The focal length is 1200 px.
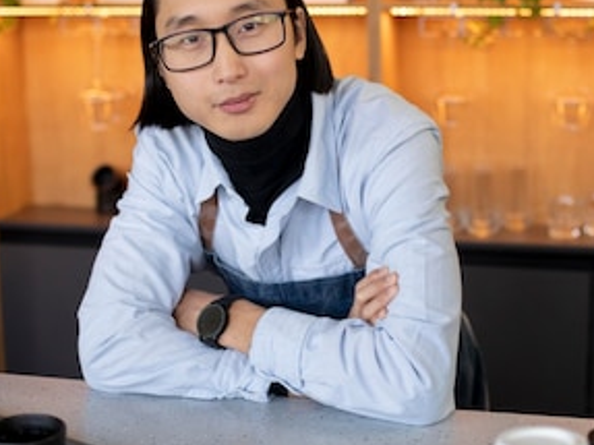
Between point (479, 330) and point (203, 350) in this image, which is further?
point (479, 330)

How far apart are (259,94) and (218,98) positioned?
2.7 inches

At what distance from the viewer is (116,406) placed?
1816mm

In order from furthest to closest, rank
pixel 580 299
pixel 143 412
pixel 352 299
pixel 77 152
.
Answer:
pixel 77 152, pixel 580 299, pixel 352 299, pixel 143 412

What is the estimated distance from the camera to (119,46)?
423 centimetres

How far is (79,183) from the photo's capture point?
4.36 metres

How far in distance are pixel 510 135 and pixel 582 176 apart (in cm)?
27

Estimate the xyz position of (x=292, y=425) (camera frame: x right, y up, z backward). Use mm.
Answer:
(-5, -285, -1701)

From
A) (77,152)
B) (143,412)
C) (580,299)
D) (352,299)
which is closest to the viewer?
(143,412)

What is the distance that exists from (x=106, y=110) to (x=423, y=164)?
2331 mm

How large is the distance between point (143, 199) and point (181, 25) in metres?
0.35

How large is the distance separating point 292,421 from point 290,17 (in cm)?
69

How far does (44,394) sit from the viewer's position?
1.88m

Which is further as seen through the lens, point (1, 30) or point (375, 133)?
point (1, 30)

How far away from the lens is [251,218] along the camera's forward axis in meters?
2.14

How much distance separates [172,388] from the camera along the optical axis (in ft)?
6.07

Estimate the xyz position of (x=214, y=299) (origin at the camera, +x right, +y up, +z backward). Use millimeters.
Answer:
(-140, -130, -2057)

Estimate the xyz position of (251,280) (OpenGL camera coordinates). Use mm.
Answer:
(-82, -104, -2179)

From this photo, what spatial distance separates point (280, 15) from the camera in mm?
1979

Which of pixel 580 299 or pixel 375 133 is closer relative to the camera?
pixel 375 133

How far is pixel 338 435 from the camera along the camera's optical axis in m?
1.66

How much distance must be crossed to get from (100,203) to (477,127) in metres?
1.32

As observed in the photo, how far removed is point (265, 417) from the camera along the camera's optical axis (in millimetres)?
1735
